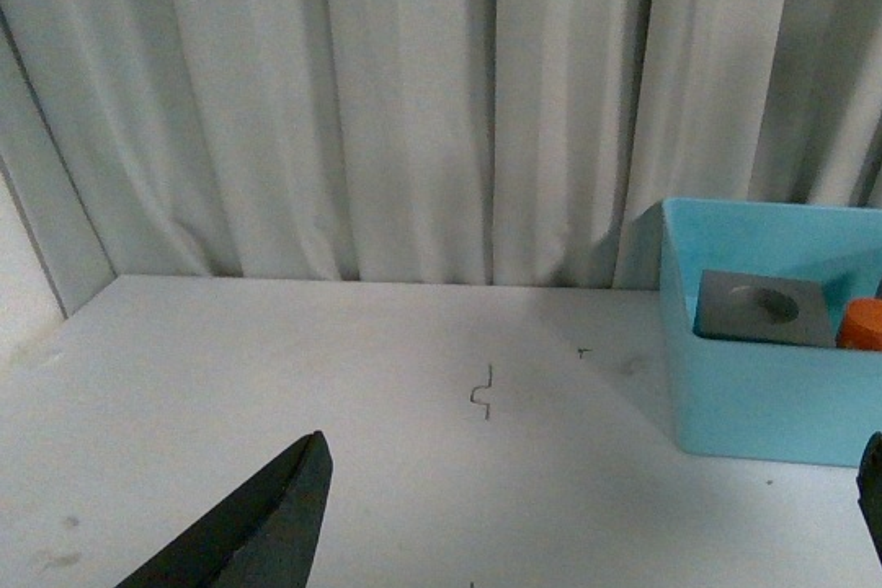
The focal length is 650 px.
Input: Gripper needs to go left or right to reach the recessed cube at (x=742, y=306)? Reply in plain English.
Output: From what I can see, right.
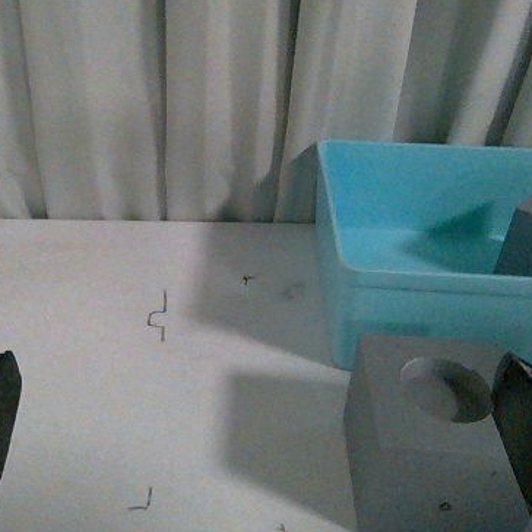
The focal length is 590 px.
Input: Gripper needs to go left or right to reach the recessed cube at (x=433, y=477)? Reply in plain English.
Output: From what I can see, right.
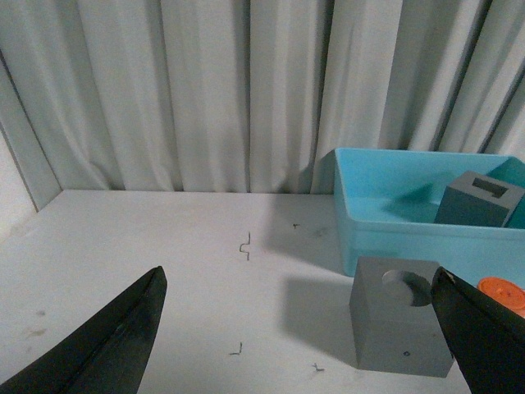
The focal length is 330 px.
Input: Gripper needs to go left or right to reach the recessed cube at (x=398, y=336)? Reply in plain English.
Output: From what I can see, right.
